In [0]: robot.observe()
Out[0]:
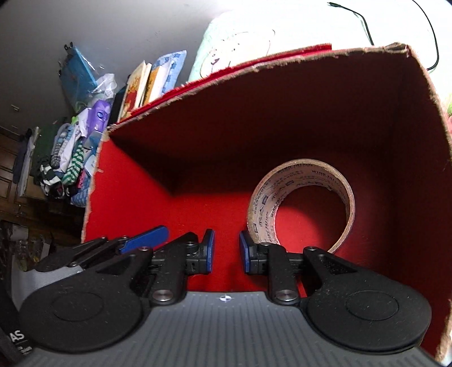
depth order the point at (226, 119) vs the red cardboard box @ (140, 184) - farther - The red cardboard box @ (140, 184)
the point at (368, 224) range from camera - 163 millimeters
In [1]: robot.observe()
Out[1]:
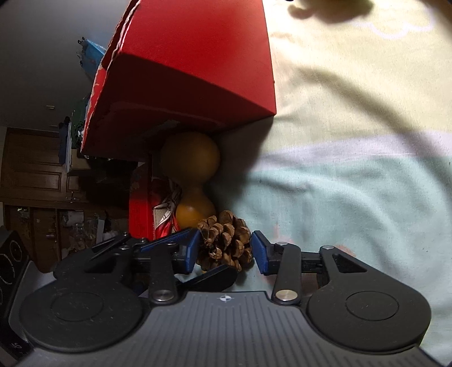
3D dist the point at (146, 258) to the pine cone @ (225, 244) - 70 millimeters
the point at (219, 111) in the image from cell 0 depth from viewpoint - 168 millimeters
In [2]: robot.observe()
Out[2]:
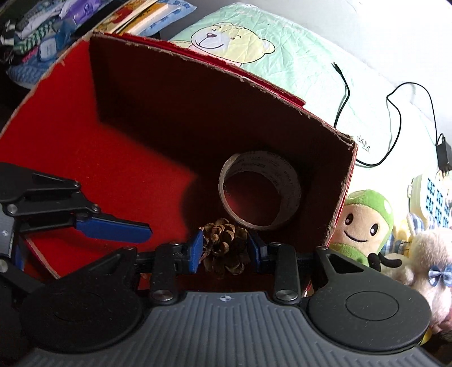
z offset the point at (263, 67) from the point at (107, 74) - 111 millimeters
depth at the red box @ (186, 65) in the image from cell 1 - 114 millimeters
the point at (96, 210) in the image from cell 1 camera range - 2250 millimeters
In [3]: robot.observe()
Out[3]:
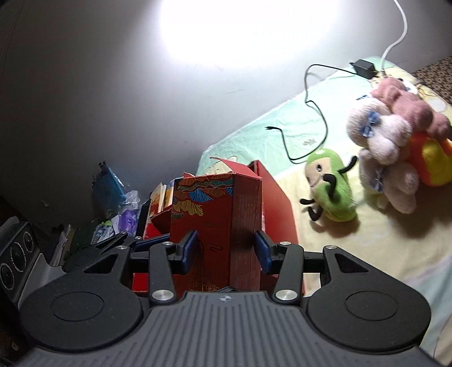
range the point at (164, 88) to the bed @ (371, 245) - 751 millimeters
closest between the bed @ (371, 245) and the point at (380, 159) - The point at (380, 159)
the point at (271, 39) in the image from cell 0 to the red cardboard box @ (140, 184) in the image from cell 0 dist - 321 millimeters
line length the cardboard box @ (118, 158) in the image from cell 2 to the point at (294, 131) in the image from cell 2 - 215 millimeters
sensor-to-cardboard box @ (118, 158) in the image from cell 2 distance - 250 millimeters
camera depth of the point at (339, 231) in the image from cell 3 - 309 millimeters
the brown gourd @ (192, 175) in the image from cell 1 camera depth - 197 millimeters
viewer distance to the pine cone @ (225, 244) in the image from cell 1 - 147 millimeters
